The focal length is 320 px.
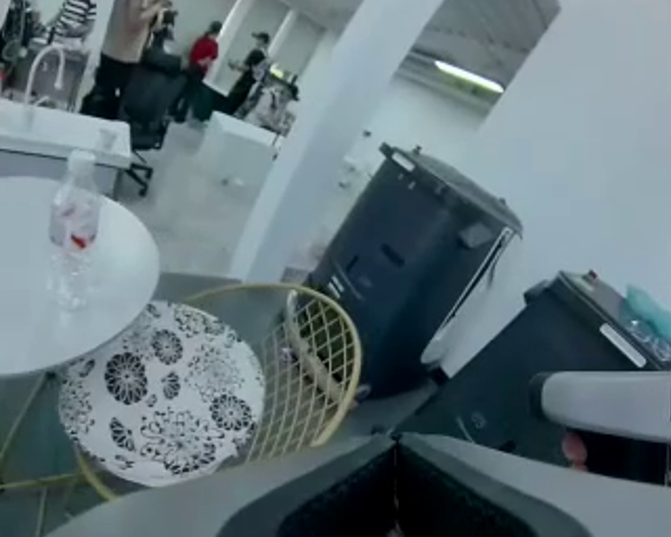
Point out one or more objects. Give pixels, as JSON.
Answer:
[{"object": "table", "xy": [11, 280]}]

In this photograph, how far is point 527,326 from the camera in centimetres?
76.7

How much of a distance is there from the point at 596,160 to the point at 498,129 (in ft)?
2.068

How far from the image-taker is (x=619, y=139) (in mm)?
1088

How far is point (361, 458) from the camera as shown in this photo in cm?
9.0

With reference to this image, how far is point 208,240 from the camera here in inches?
99.75

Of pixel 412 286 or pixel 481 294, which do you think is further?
pixel 481 294

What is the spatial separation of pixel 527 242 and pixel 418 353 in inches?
32.17

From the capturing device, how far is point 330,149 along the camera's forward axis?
1.458 m

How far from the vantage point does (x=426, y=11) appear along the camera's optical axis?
116.0 centimetres

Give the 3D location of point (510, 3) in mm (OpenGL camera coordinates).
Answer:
(1462, 2451, -2100)

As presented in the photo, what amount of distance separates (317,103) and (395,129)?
4380 mm

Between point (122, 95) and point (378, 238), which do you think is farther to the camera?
point (122, 95)

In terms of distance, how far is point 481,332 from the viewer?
5.257 ft

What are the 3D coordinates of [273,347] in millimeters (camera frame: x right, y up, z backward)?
(-293, -365, -1475)

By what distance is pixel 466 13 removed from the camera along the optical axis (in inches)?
108.62

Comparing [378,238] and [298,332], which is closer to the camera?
[378,238]

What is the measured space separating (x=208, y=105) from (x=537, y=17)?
444.3cm
